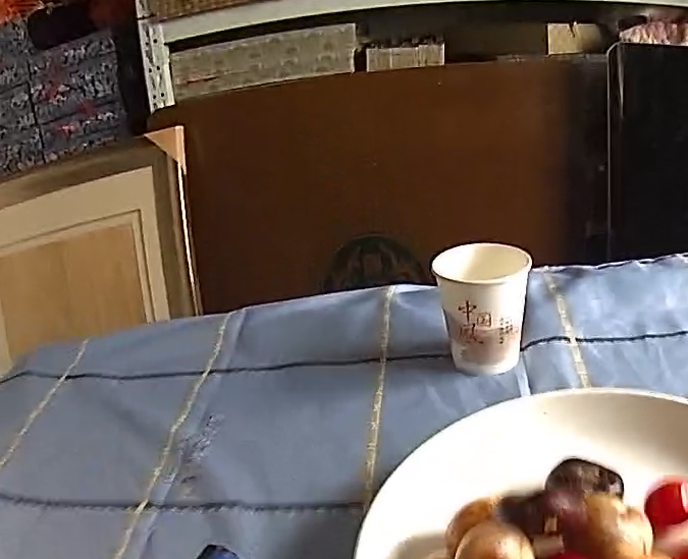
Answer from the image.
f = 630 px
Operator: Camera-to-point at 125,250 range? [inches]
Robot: 50.3 inches
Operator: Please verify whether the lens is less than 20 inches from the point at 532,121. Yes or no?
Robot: no
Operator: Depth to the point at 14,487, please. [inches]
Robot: 16.7 inches
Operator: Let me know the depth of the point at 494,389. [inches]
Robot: 17.7 inches
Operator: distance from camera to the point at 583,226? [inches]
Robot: 49.0 inches
